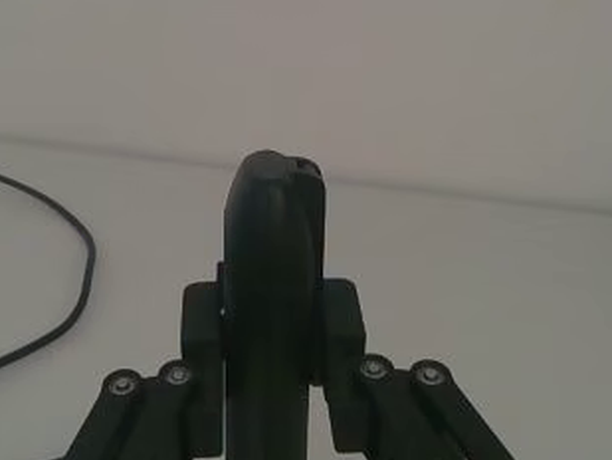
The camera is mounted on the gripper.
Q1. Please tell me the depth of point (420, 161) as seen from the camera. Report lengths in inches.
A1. Around 21.3 inches.

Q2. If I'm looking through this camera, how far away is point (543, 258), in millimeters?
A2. Its depth is about 444 millimeters.

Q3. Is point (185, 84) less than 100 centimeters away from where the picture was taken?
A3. yep

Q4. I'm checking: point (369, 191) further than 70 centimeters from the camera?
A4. nope

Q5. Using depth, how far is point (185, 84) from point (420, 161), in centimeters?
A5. Approximately 17.3 centimeters.

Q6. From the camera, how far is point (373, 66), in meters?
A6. Looks like 0.513 meters.

